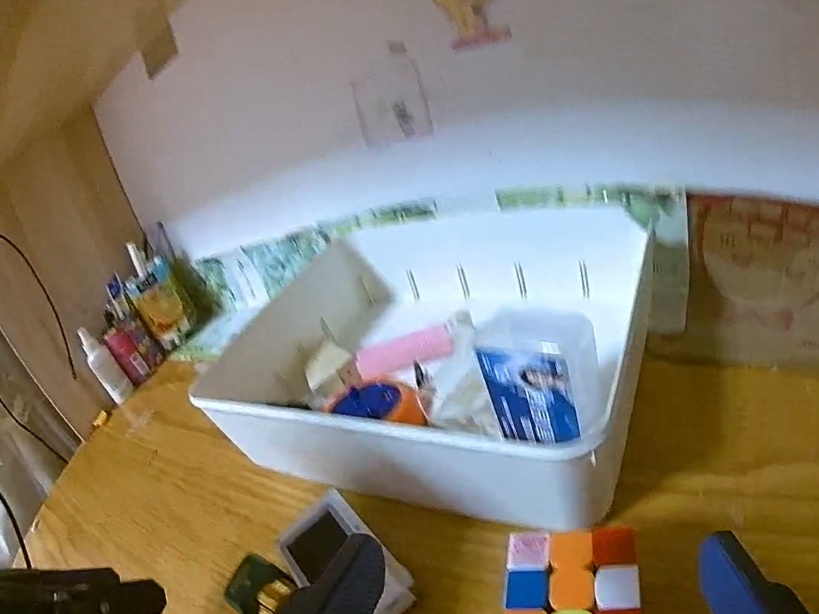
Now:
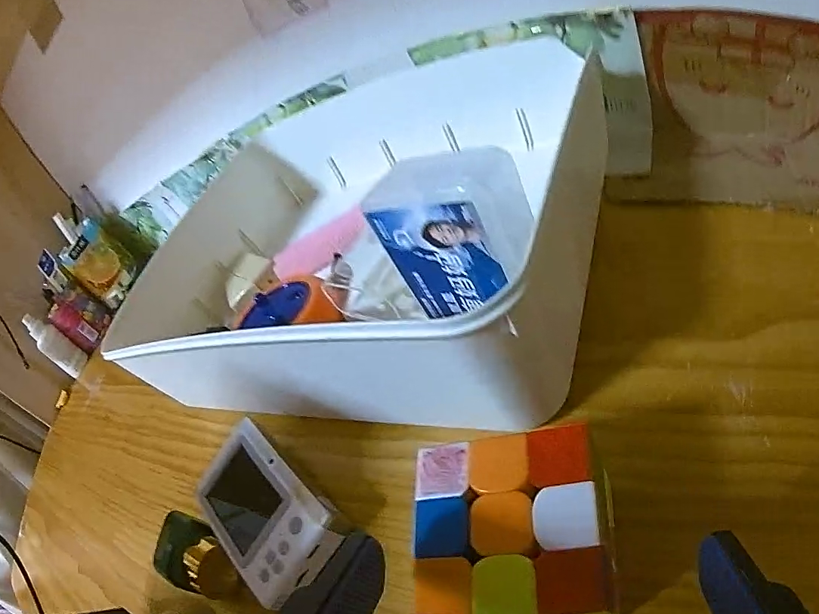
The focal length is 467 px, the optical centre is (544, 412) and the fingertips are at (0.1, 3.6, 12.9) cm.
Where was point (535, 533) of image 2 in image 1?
[596, 596]
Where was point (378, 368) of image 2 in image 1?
[469, 472]
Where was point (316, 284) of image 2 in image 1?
[407, 391]
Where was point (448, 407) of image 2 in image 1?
[521, 508]
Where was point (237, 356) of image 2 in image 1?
[327, 435]
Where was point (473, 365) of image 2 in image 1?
[555, 483]
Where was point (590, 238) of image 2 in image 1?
[635, 386]
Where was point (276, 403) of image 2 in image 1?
[360, 482]
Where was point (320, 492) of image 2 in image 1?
[397, 560]
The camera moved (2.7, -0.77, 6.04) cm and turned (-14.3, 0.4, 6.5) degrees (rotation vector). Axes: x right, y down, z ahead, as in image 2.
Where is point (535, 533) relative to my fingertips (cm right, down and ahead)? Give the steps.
Same point in image 1: (596, 596)
Lens distortion: too large to triangulate
Estimated depth ≈ 12.0 cm
Right of the camera = (x - centre x) × depth / focal length = (535 - 544) × 12.0 / 467 = -0.2 cm
Down from the camera = (y - centre y) × depth / focal length = (533 - 412) × 12.0 / 467 = 3.1 cm
Offset = (right, down, depth) - fingertips = (-0.2, 3.1, 12.0) - (0.1, 3.6, 12.9) = (-0.3, -0.5, -0.9) cm
Between the fingers? yes
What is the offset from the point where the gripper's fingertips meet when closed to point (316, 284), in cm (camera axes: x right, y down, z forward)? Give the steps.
Same point in image 1: (407, 391)
Lens distortion: too large to triangulate
Estimated depth ≈ 23.2 cm
Right of the camera ≈ -12.8 cm
Down from the camera ≈ -7.2 cm
Offset = (right, down, depth) - fingertips = (-12.8, -7.2, 23.2) - (0.1, 3.6, 12.9) = (-12.9, -10.8, 10.3) cm
Between the fingers? no
